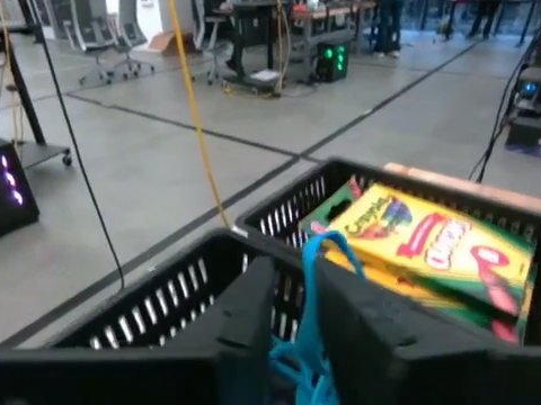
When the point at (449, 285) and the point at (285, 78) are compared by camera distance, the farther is the point at (285, 78).
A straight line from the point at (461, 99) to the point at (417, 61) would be 5 feet long.
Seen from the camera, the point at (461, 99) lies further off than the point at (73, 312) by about 8 feet.
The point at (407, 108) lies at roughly 12 feet from the camera.
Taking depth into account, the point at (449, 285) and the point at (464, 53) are 21 feet apart.
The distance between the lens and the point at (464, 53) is 18 feet.
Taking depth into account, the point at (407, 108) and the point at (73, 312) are 11 feet apart.
